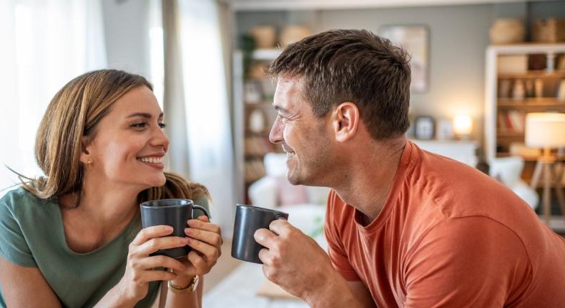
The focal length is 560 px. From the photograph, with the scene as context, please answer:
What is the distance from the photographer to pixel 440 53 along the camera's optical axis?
22.4 feet

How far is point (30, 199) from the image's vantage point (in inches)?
61.6

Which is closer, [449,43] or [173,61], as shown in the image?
[173,61]

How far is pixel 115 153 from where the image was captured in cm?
156

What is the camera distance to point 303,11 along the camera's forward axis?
22.9 ft

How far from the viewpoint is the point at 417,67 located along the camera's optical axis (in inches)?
272

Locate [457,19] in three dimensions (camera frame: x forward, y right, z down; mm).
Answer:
(6770, 2119, -1625)

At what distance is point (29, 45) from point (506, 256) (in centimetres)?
281

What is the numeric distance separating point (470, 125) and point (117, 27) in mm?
4258

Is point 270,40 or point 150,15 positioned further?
point 270,40

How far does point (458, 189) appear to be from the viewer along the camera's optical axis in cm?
108

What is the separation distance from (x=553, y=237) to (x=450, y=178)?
0.97 ft

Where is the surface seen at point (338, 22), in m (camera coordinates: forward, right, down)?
(7.04, 0.70, -1.65)

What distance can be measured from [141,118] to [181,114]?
3.56 meters

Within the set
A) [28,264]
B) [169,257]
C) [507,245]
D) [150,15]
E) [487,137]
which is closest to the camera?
[507,245]

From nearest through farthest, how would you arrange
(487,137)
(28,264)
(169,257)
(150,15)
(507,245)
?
(507,245), (169,257), (28,264), (150,15), (487,137)

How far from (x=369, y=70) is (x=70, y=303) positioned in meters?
1.02

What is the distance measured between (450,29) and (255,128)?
2646 mm

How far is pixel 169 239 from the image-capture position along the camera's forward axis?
1206 millimetres

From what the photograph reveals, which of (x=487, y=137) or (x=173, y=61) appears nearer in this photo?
(x=173, y=61)

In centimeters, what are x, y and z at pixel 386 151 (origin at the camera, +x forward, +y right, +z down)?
(126, 23, 0)

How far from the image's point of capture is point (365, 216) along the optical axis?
137 centimetres

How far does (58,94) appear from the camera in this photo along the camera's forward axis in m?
1.57
